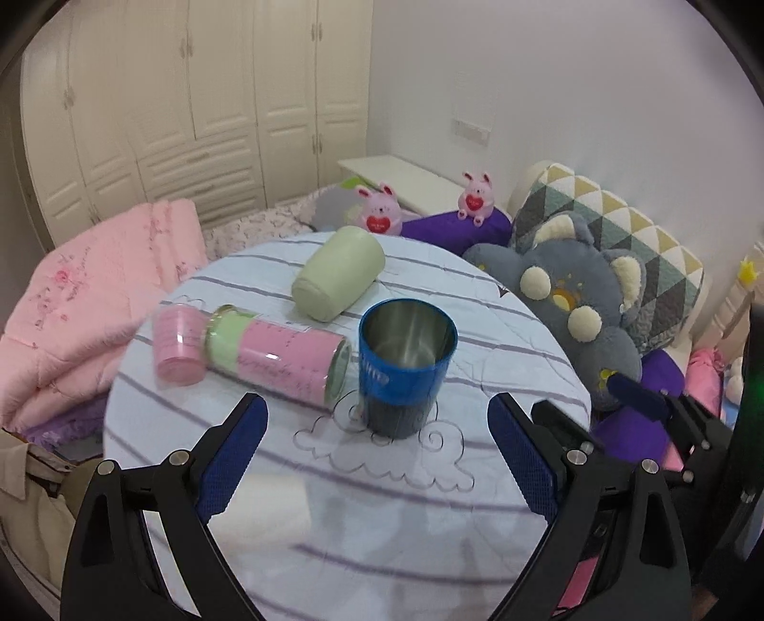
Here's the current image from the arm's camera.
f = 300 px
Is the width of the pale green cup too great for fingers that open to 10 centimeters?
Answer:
no
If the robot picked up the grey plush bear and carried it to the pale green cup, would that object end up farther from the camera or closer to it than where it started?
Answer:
closer
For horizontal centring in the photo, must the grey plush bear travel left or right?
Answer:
left
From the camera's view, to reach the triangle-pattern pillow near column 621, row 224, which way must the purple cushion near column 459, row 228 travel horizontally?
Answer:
right
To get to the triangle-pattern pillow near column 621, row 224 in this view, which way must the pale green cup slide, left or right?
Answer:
right
